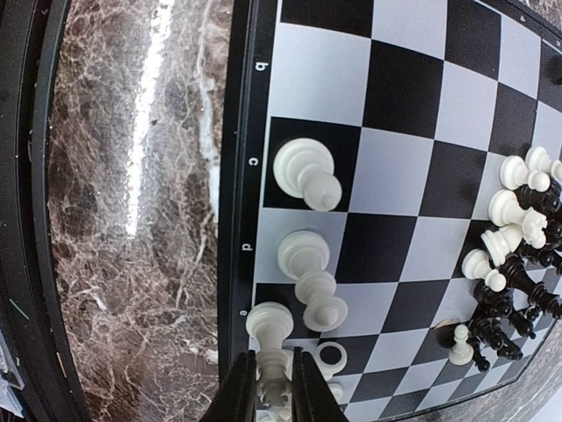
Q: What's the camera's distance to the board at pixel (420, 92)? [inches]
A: 4 inches
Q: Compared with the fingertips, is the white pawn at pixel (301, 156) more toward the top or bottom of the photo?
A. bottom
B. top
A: B.
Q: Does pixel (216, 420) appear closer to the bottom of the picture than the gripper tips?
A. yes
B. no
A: A.
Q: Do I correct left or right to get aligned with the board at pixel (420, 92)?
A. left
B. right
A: B.
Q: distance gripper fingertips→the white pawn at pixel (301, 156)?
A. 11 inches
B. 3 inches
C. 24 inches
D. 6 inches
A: B.
